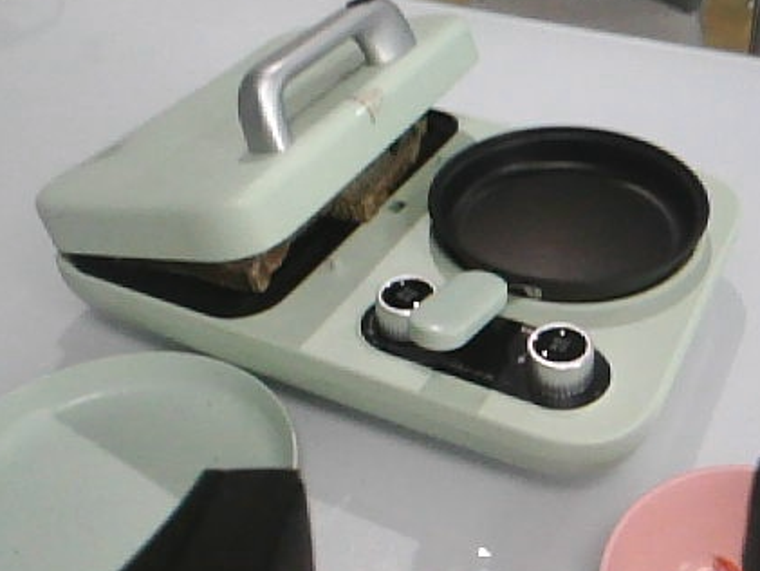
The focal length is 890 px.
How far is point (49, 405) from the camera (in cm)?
48.2
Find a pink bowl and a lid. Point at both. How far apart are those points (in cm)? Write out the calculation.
Pink bowl: pixel (686, 521), depth: about 38.7 cm
Lid: pixel (230, 170), depth: about 44.1 cm
Gap across the image: about 26.7 cm
Depth gap = 44.1 - 38.7 = 5.4 cm
Distance = sqrt(gap across the image^2 + depth gap^2) = sqrt(26.7^2 + 5.4^2) = 27.2 cm
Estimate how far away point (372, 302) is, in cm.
47.5
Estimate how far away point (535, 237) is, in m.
0.52
